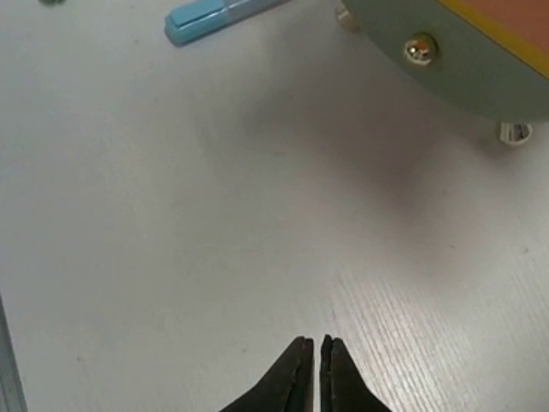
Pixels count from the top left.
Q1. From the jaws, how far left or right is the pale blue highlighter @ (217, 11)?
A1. left 0.090 m

